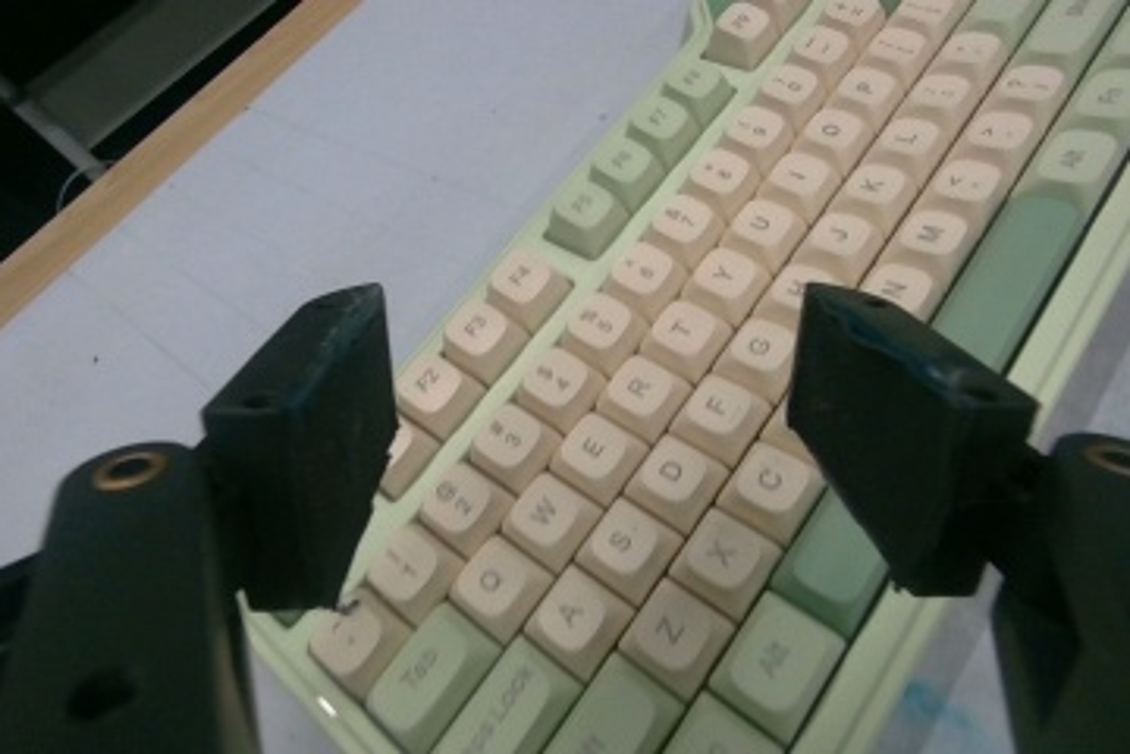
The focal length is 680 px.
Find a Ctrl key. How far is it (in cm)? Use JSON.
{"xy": [434, 670], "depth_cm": 14.3}
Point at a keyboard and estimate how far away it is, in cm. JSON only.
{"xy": [619, 595], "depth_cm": 14.4}
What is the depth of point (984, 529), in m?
0.079
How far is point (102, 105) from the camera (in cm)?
136.3
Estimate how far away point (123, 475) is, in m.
0.072
